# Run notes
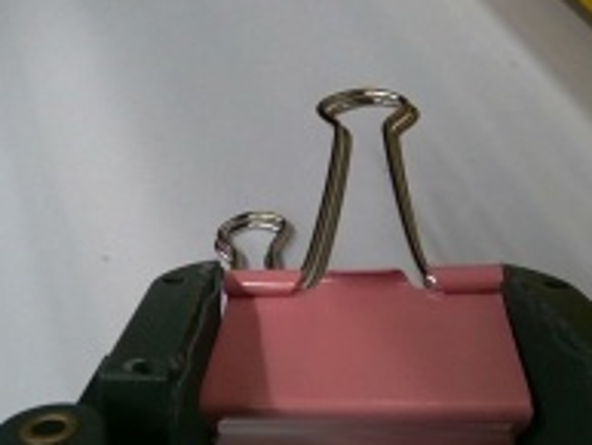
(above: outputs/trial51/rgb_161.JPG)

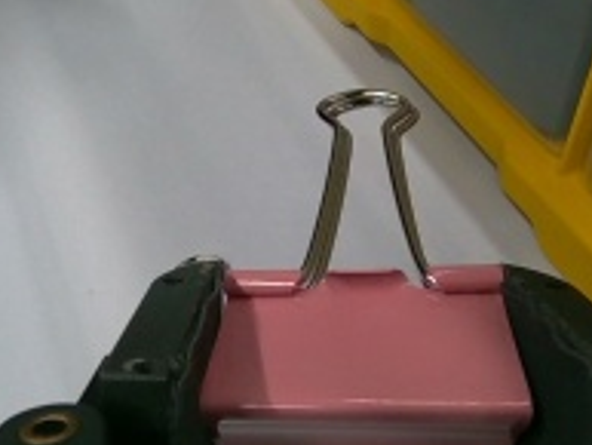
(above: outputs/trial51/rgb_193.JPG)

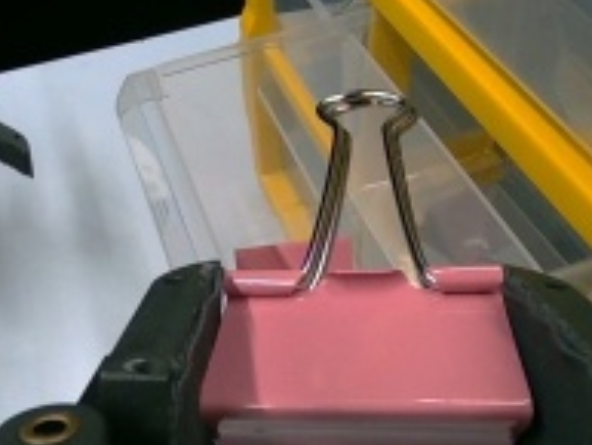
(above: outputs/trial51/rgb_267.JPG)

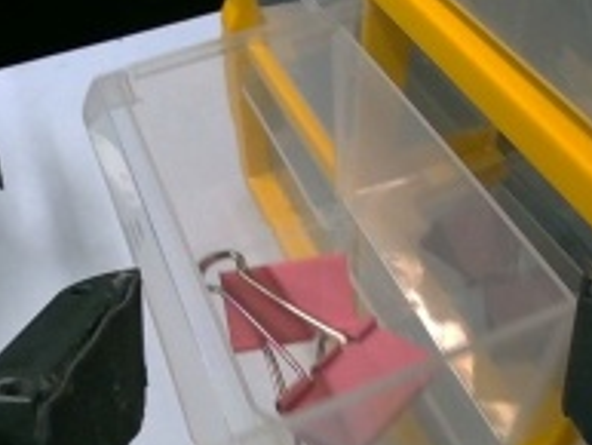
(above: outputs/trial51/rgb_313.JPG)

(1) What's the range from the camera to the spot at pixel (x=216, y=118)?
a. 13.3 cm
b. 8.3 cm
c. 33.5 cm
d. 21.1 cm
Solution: d
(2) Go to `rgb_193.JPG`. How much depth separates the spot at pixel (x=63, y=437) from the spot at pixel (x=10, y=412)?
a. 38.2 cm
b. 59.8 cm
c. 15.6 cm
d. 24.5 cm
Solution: c
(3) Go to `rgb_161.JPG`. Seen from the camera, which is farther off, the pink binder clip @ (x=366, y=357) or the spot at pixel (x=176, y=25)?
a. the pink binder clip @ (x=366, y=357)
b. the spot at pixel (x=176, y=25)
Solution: b
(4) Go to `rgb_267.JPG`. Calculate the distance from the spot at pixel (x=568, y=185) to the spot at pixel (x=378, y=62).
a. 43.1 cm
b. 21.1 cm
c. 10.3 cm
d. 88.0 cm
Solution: c
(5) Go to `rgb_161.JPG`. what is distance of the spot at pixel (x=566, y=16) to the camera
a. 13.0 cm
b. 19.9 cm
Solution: b
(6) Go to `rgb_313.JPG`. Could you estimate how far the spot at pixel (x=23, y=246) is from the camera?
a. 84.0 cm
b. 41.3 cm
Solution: b
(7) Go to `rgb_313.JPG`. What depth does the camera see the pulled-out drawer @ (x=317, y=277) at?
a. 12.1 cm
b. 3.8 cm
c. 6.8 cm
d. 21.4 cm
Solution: d
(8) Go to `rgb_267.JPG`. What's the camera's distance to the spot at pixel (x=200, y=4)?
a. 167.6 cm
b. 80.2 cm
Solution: b
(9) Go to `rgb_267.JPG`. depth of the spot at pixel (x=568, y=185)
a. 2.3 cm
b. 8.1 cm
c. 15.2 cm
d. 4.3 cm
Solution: c
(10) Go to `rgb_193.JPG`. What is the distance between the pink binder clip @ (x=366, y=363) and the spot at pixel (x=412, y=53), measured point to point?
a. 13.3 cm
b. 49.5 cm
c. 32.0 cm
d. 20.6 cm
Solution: d
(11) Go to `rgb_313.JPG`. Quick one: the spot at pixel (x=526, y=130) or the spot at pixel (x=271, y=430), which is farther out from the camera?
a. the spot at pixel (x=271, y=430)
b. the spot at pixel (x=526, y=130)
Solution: b
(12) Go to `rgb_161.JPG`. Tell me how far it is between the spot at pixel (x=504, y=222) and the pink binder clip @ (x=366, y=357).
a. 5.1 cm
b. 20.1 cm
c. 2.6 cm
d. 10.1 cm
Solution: d
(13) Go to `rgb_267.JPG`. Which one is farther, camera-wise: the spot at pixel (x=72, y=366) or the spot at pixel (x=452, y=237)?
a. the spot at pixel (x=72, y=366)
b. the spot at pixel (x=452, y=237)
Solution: a
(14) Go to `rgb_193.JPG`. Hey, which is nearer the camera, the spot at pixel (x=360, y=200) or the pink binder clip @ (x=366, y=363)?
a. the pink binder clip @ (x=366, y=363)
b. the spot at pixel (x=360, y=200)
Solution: a
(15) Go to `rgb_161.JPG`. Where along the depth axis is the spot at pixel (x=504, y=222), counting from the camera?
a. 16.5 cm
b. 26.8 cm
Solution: a
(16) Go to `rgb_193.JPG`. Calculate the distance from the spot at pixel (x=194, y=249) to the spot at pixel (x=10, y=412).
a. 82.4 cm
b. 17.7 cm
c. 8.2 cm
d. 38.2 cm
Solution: c
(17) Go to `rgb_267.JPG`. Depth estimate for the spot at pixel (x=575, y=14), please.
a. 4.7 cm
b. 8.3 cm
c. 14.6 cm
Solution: c
